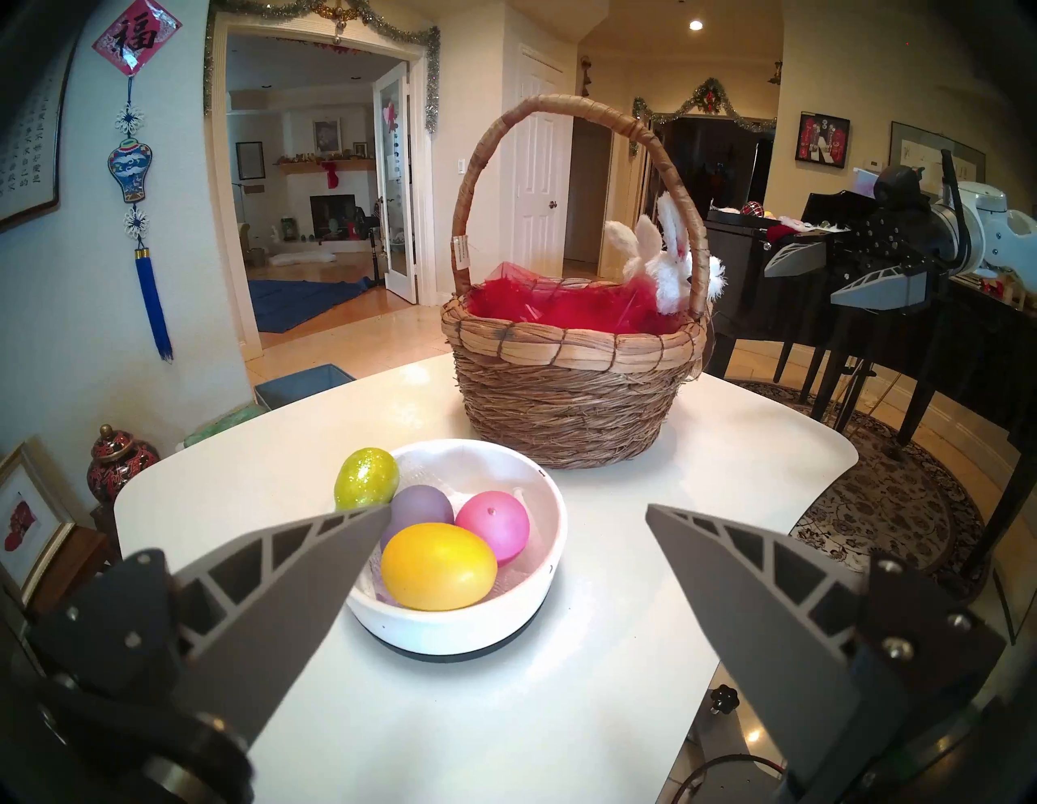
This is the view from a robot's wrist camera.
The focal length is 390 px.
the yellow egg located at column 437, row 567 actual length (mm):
54
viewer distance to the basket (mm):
293
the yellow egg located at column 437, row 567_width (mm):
38
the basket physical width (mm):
230
